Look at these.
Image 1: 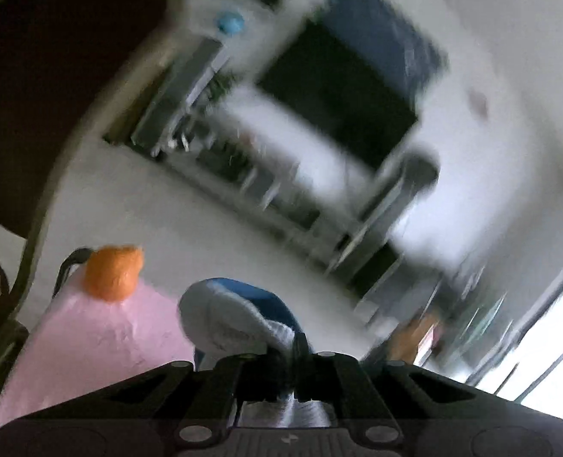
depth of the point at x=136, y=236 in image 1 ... 1.38 m
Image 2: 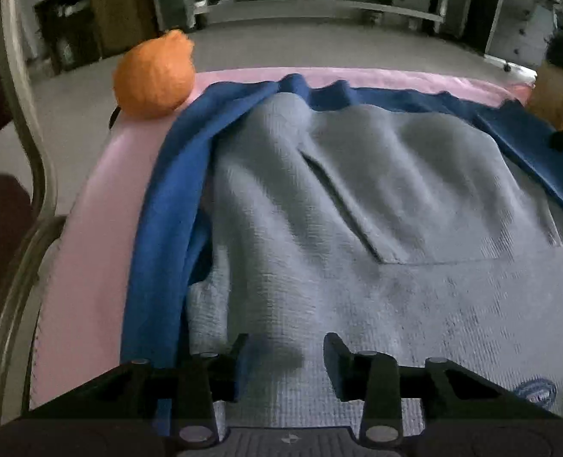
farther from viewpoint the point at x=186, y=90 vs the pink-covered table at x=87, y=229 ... the point at x=186, y=90
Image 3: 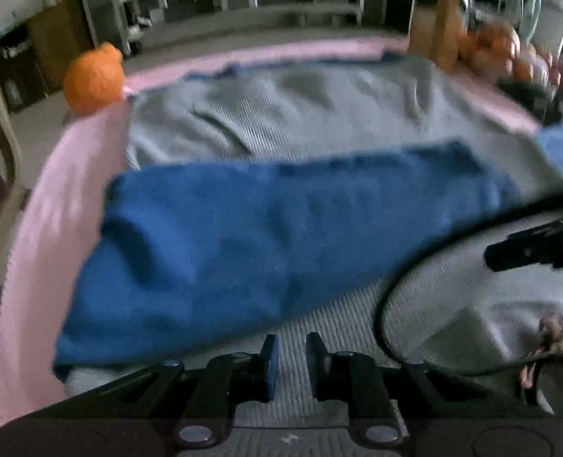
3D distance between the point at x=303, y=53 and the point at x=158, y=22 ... 1.90 m
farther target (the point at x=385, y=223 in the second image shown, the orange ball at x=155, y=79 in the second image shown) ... the orange ball at x=155, y=79 in the second image shown
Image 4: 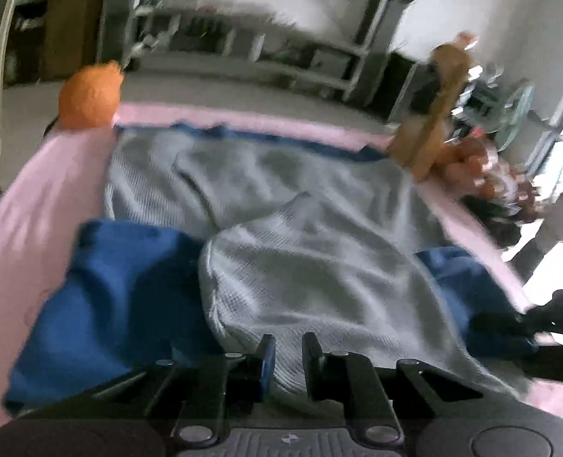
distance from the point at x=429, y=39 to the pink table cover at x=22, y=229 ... 2.83 m
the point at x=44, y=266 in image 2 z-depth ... 0.23 m
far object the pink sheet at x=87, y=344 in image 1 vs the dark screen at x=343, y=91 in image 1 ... the dark screen
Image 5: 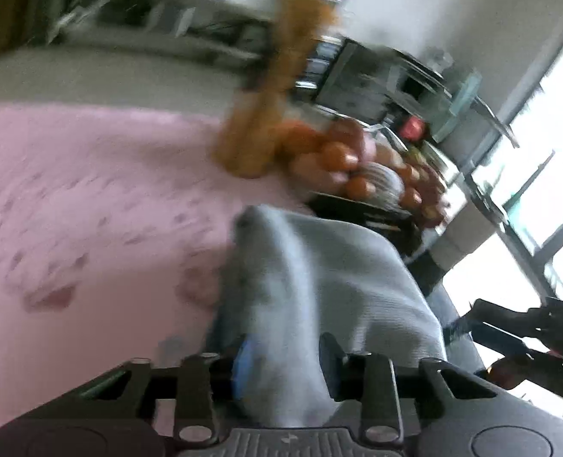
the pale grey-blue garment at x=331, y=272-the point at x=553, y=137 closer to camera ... the pale grey-blue garment at x=331, y=272
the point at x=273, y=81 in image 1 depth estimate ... 2.17 m
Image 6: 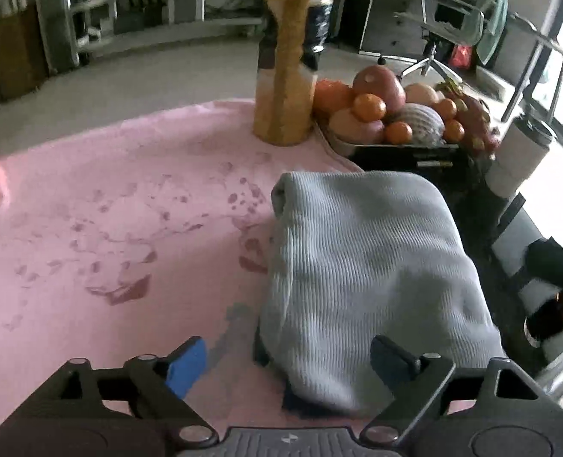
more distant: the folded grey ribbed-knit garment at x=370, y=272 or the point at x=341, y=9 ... the point at x=341, y=9
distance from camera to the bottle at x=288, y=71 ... 0.36 m
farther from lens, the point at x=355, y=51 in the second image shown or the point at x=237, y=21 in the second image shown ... the point at x=237, y=21 in the second image shown
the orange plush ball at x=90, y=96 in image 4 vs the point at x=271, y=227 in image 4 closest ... the point at x=271, y=227 in image 4
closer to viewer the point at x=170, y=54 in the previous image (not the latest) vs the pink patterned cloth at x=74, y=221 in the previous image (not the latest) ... the pink patterned cloth at x=74, y=221 in the previous image (not the latest)
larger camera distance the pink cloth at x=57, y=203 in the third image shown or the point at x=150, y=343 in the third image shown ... the pink cloth at x=57, y=203 in the third image shown
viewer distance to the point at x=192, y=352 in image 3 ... 0.15 m
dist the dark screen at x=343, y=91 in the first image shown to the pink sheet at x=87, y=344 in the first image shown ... 2.31 m
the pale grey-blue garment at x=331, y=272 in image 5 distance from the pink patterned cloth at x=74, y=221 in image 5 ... 0.25 m
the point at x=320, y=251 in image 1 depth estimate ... 2.61 m
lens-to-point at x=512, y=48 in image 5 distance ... 1.92 m
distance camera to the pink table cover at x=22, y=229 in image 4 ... 0.22 m
